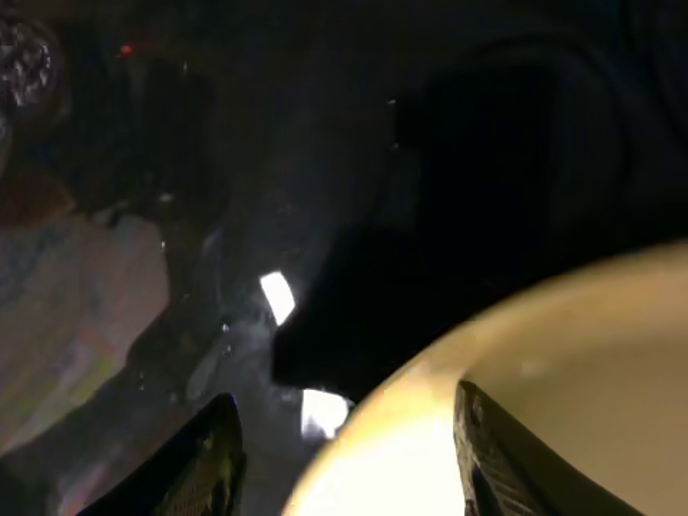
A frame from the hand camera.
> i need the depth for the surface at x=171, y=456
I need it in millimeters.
It's roughly 67 millimeters from the lens.
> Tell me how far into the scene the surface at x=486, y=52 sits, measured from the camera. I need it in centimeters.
8.1 centimeters or so.
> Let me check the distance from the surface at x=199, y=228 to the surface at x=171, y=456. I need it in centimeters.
I'd say 5.1 centimeters.
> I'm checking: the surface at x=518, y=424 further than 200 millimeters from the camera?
no
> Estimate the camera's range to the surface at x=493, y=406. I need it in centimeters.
Maybe 8.2 centimeters.
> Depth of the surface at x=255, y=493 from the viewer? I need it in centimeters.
11.9 centimeters, roughly.
